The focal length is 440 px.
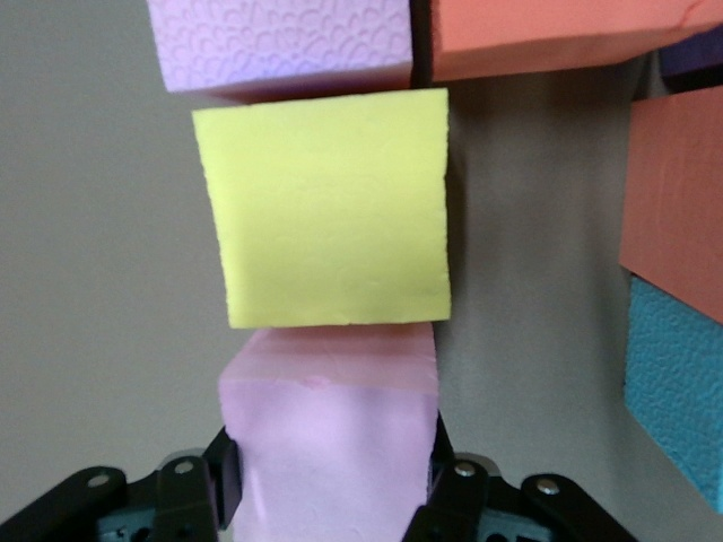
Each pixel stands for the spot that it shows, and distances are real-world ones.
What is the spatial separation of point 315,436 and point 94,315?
0.452 feet

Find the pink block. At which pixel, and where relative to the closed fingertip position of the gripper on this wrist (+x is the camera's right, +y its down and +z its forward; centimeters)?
[327, 430], offset (0.0, -1.9, -4.3)

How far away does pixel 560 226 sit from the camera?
0.166 meters

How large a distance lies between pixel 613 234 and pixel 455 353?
7.8 centimetres

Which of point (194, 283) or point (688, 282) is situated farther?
point (194, 283)

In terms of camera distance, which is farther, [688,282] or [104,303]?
[104,303]

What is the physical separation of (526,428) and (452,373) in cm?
4.3

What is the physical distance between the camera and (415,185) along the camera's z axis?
4.29 inches

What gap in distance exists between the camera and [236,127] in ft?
0.353

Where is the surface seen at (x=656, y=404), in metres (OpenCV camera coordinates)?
(0.106, 0.047, 0.158)

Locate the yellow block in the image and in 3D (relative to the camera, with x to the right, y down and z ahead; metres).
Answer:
(327, 210), at (-0.010, -0.017, 0.112)

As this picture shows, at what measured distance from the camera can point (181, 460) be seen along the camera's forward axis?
116 millimetres

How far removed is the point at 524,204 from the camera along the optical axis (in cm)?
16.5

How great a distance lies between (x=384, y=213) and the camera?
11.2 cm

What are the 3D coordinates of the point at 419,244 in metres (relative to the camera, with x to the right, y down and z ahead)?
(0.014, -0.008, 0.114)

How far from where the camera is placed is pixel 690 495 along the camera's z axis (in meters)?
0.197

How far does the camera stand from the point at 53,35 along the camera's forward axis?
163 mm

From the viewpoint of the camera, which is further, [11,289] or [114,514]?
[11,289]

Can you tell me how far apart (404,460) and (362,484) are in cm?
1.5
